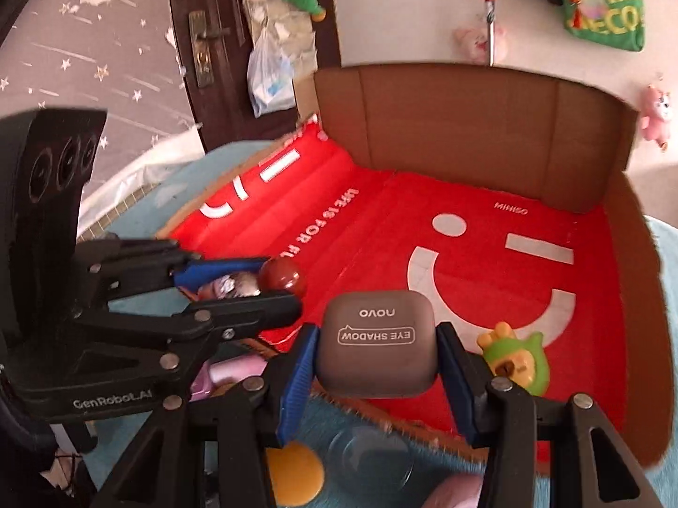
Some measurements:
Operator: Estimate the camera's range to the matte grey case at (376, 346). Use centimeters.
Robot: 10.5
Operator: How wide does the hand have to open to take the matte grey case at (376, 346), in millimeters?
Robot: 46
